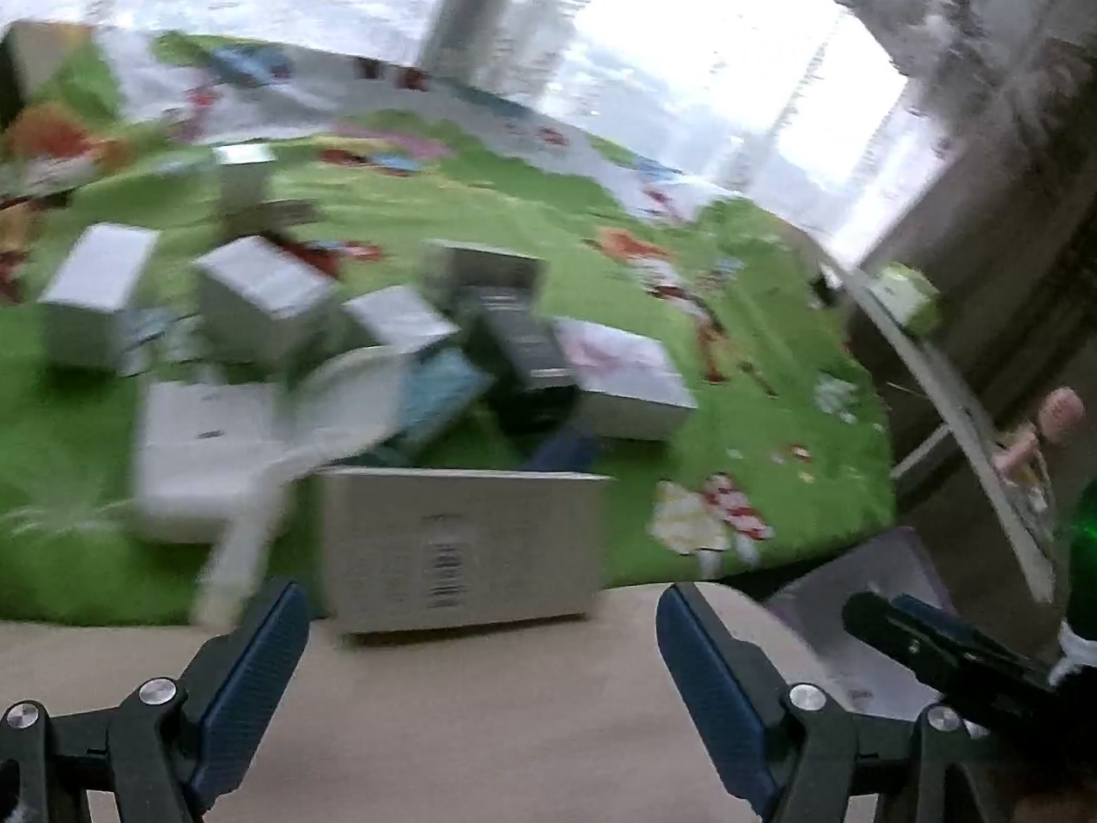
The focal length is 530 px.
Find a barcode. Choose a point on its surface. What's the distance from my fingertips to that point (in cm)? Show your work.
Where the fingertips would meet: pixel (478, 578), depth ≈ 13.1 cm
Barcode: pixel (450, 553), depth ≈ 16.3 cm
Forward = object depth − fingertip depth = 16.3 − 13.1 = 3.2 cm
Right of the fingertips ≈ -0.9 cm
Down from the fingertips ≈ 0.1 cm
Straight-line distance = √(forward² + right² + down²) = √(3.2² + (-0.9)² + 0.1²) = 3.3 cm
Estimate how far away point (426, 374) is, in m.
0.25
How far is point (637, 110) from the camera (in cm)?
64.8
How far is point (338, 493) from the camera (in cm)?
15.0
